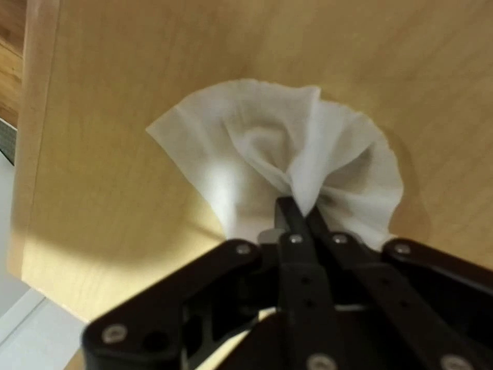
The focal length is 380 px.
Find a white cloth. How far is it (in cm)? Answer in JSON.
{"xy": [277, 151], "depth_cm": 15.6}
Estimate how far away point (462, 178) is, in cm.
13.8
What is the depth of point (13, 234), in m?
0.290
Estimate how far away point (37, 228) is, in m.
0.272
